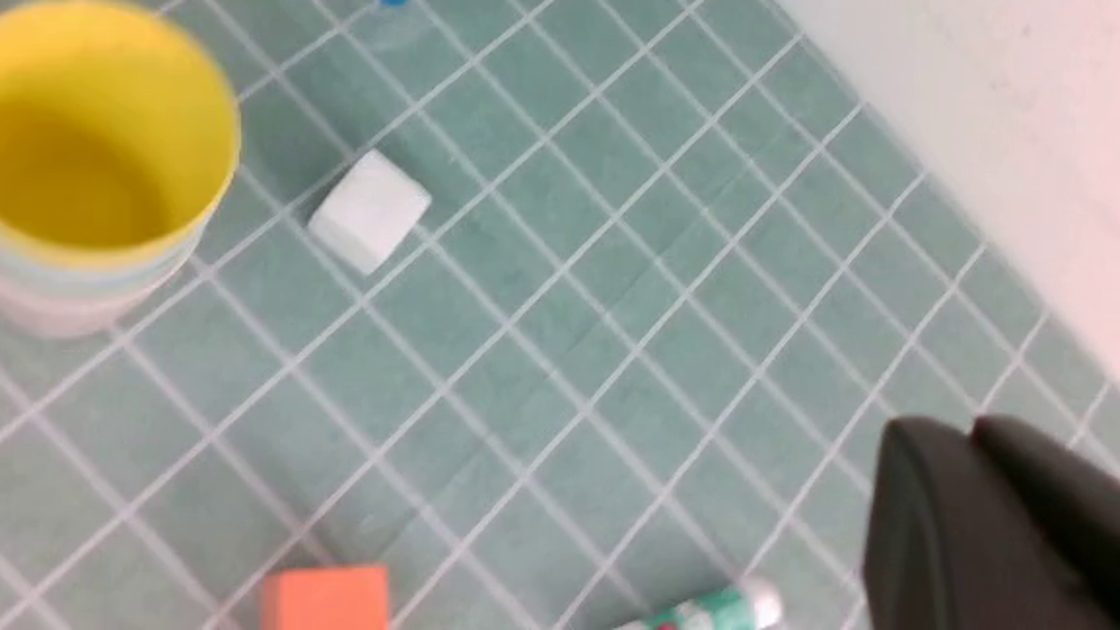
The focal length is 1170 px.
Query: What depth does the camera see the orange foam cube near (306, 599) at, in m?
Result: 0.412 metres.
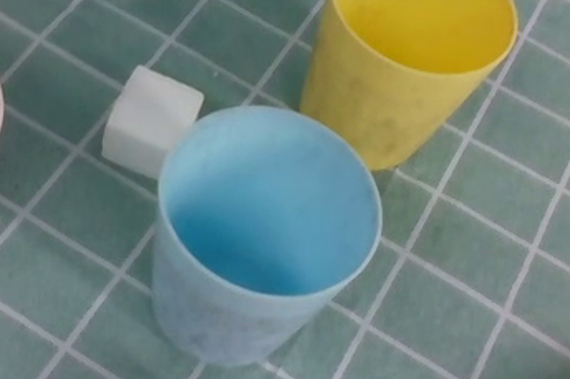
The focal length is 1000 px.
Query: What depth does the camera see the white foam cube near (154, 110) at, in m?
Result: 0.440 metres.
